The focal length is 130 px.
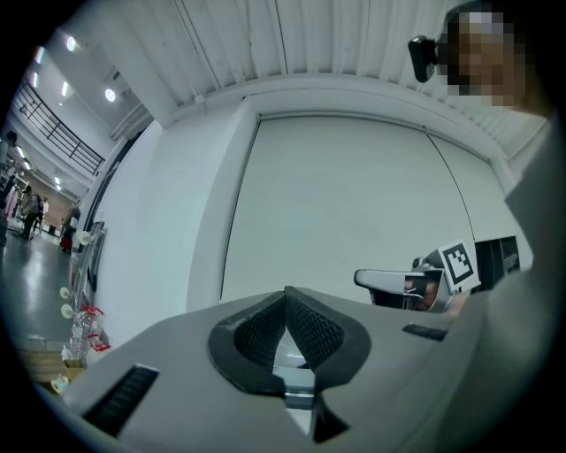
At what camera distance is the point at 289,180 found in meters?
0.710

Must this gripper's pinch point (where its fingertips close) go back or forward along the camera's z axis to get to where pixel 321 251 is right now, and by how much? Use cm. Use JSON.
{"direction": "forward", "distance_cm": 45.7}

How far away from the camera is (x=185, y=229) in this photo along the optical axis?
48.4cm

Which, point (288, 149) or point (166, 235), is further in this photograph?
point (288, 149)

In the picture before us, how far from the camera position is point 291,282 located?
0.546 metres

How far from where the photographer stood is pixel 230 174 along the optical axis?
648mm

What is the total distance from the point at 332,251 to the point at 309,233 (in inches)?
5.33

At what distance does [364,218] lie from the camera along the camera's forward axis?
22.79 inches

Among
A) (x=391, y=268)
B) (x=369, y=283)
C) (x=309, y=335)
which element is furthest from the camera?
(x=391, y=268)

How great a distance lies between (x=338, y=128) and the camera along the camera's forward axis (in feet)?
2.616

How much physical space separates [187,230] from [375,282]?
0.619 metres

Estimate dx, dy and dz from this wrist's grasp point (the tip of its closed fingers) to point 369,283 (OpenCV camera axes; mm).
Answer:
(116, 29, 53)

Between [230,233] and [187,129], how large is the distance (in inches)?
40.40

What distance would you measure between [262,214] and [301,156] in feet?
1.433

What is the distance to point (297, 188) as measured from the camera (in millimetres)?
684

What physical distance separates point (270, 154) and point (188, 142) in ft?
1.984

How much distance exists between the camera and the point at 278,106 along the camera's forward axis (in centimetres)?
86.1

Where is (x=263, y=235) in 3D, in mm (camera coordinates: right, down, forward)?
(-89, 46, 632)

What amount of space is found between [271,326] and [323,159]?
831 millimetres

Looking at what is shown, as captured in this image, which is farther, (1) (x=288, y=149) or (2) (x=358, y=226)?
(1) (x=288, y=149)

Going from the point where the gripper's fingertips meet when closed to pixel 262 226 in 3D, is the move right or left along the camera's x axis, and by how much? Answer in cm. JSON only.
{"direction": "left", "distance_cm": 10.8}

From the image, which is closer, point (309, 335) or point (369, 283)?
point (309, 335)

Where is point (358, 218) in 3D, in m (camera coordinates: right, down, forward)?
(0.364, -0.038, 0.586)

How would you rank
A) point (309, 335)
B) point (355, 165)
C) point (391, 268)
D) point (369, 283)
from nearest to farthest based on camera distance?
point (309, 335) → point (369, 283) → point (391, 268) → point (355, 165)

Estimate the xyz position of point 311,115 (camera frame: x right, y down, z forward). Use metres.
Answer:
(0.234, -0.886, 0.872)

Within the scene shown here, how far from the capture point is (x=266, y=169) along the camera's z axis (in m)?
0.760

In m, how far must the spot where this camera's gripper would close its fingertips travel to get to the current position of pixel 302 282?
0.475
